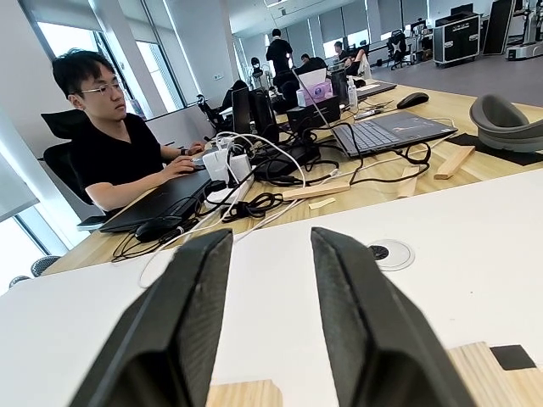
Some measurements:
Prompt: Estimate the camera's range to the spot at pixel 283,237. [centimetres]
Response: 41.3 centimeters

Prompt: If I'm looking through this camera, how far away is the spot at pixel 462,327? [centimetres]
Response: 21.5 centimeters

Prompt: Estimate the true distance between the spot at pixel 124,122 and the spot at pixel 479,183. [centimetres]
Response: 113.9 centimeters

Prompt: How far from the camera would you say the spot at pixel 479,183 is? [centimetres]
Response: 38.3 centimeters

